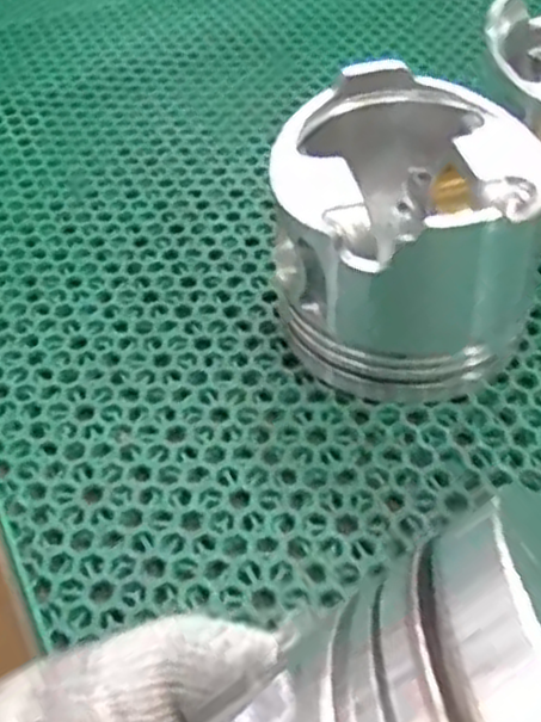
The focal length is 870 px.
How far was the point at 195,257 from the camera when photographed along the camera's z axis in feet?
1.47

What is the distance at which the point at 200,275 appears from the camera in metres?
0.44

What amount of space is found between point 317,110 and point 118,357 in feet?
0.48

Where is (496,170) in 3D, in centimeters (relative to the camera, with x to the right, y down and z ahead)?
(9.1, -7.7, 34.9)

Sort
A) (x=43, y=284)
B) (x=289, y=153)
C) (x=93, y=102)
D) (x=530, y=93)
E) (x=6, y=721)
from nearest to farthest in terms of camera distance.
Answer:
(x=6, y=721)
(x=289, y=153)
(x=530, y=93)
(x=43, y=284)
(x=93, y=102)

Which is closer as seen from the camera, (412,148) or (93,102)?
(412,148)

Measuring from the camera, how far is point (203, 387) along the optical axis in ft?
1.29

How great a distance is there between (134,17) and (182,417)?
36.8 centimetres

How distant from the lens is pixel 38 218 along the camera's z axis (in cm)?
47.6

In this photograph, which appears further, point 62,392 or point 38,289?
point 38,289

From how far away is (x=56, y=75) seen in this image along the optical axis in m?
0.57

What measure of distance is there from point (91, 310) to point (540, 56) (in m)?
0.27

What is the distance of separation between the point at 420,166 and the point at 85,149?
0.720 feet

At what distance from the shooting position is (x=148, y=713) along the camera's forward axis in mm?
159

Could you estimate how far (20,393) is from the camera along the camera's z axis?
1.292 feet

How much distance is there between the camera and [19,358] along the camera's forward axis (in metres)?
0.41

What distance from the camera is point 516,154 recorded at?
35.1 cm

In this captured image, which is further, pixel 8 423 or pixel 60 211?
pixel 60 211

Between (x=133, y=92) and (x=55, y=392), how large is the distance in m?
0.26

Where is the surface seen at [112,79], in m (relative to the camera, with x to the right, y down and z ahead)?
(-0.107, -0.192, 0.573)

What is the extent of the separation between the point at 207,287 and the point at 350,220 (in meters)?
0.11

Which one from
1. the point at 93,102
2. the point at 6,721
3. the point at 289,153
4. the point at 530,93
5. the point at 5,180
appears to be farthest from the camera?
the point at 93,102

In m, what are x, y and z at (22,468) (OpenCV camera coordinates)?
(-0.104, 0.045, 0.367)
